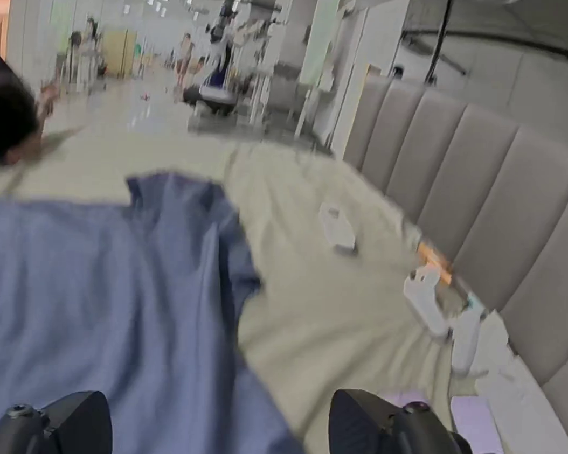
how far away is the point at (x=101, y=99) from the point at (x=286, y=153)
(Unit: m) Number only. 4.234
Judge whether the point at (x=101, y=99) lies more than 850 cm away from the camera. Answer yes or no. No
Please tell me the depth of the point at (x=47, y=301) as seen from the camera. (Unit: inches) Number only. 10.0
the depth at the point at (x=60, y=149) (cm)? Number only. 61.1
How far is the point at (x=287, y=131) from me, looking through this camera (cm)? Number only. 415.0
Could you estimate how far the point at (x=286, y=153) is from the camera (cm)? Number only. 101.4
